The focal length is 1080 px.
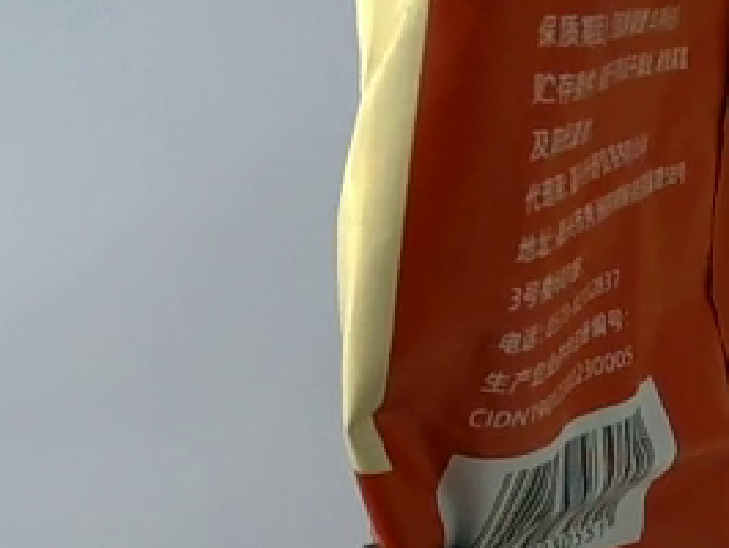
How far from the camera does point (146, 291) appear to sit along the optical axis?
0.795m

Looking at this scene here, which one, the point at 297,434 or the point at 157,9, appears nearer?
the point at 297,434

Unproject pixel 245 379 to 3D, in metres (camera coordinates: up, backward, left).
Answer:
(-0.077, -0.775, 0.085)

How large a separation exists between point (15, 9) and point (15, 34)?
19 mm

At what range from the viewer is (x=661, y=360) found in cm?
16.1

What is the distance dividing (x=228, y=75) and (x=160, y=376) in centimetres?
22.7

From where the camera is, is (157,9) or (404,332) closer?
(404,332)

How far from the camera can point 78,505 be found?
765mm

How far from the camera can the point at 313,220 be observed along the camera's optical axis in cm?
79.6

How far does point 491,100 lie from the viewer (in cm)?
11.6

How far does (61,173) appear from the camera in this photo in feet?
2.684

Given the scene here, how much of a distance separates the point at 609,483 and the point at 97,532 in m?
0.664

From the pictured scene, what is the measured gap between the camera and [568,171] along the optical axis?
0.420 feet

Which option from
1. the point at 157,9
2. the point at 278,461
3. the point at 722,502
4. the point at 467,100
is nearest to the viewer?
the point at 467,100

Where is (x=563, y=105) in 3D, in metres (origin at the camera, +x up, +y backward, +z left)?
(0.019, -0.124, -0.023)

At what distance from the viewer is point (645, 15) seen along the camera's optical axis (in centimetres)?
13.5

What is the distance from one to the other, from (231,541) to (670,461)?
2.049 feet

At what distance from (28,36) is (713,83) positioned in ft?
2.495

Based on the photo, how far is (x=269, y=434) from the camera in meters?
0.766

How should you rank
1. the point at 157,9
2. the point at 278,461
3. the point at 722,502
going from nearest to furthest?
the point at 722,502, the point at 278,461, the point at 157,9

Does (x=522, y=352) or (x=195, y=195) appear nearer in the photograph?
(x=522, y=352)

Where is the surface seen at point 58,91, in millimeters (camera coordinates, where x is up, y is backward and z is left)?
(131, -832, 223)
